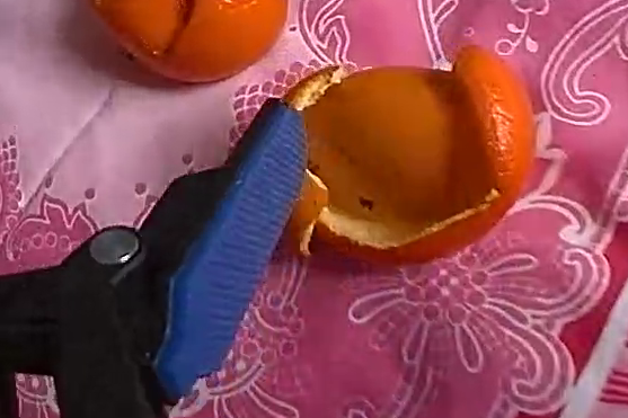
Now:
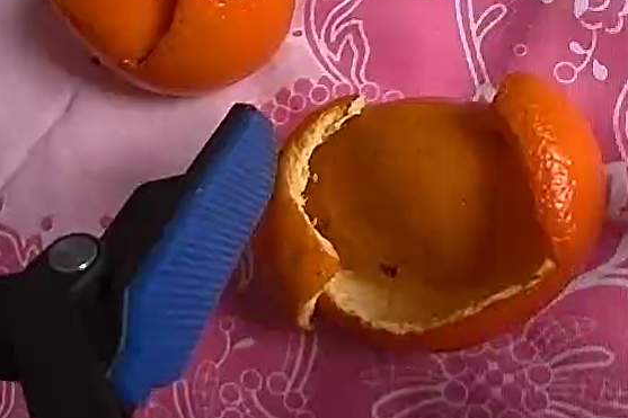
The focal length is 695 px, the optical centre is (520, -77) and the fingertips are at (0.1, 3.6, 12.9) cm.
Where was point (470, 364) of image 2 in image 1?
[426, 271]
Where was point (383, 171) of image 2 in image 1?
[361, 127]
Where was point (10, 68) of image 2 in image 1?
[54, 73]
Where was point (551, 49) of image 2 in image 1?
[493, 29]
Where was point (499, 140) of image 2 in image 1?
[457, 102]
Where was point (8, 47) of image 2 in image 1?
[51, 57]
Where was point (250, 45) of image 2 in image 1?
[254, 36]
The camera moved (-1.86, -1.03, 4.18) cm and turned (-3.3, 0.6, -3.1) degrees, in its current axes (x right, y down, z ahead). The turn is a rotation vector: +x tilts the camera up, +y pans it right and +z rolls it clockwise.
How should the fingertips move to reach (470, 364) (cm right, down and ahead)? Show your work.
In image 1: (426, 271)
Lens distortion: too large to triangulate
Estimated depth: about 11.1 cm
Right of the camera: about -0.9 cm
Down from the camera: about 8.3 cm
From the fingertips = (right, down, depth) - fingertips = (-0.9, 8.3, 11.1) - (0.1, 3.6, 12.9) = (-1.0, 4.7, -1.8) cm
Between the fingers? no
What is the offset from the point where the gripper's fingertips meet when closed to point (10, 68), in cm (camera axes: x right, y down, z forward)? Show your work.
In image 1: (54, 73)
Lens distortion: significant, but it mostly cancels in the depth
Corrected for the turn = (54, 73) rotated by (3.3, -0.6, 3.1) degrees = (42, 7)
Disparity in y = 7 - 68 = -61 px
Pixels from centre = 7 - (-77) = 84 px
Depth = (focal length * move down - pixels from centre * move ahead) / disparity = (695 * (-1.03) - 84 * 4.18) / (-61) = (-715.85 - 351.12) / (-61) = -1066.97 / (-61) = 17.5 cm
Right of the camera: about -16.4 cm
Down from the camera: about 4.6 cm
From the fingertips = (right, down, depth) - fingertips = (-16.4, 4.6, 17.5) - (0.1, 3.6, 12.9) = (-16.5, 1.0, 4.6) cm
Between the fingers? no
